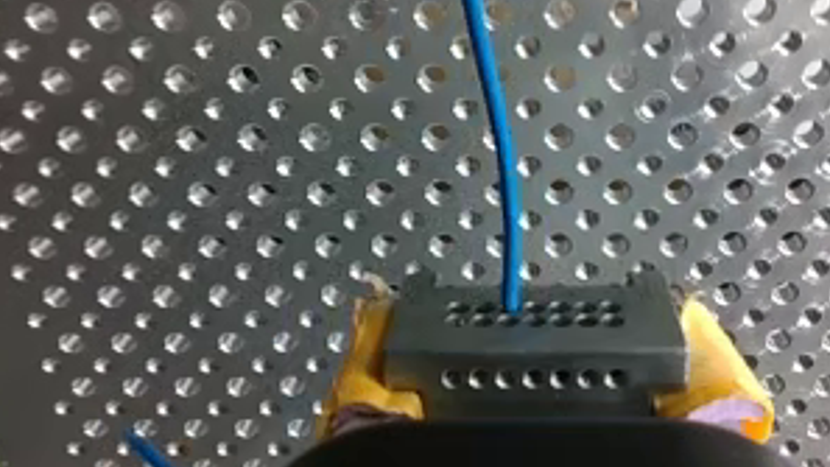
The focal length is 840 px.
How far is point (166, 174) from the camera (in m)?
0.28
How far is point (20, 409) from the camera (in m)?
0.33
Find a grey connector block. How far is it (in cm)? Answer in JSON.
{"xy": [577, 356], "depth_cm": 11.5}
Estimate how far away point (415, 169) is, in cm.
28.2
